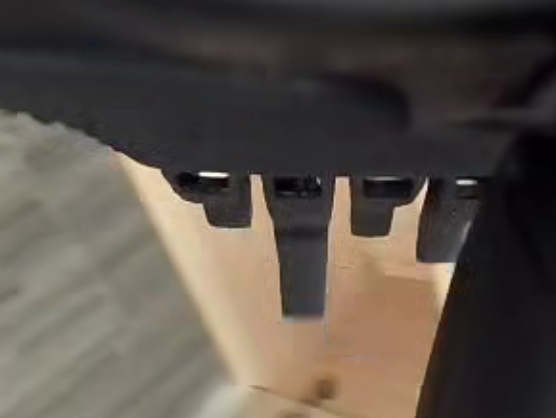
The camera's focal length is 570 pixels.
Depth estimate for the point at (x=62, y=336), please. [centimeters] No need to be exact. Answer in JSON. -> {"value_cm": 76}
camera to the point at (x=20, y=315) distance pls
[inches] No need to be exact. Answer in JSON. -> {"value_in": 28}
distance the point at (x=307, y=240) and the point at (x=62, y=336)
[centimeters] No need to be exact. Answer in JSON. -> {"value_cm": 70}
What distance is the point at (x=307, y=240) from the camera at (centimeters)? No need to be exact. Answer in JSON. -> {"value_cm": 13}
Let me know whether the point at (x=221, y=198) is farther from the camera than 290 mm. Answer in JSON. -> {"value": false}
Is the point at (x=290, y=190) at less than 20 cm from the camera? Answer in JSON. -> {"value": true}
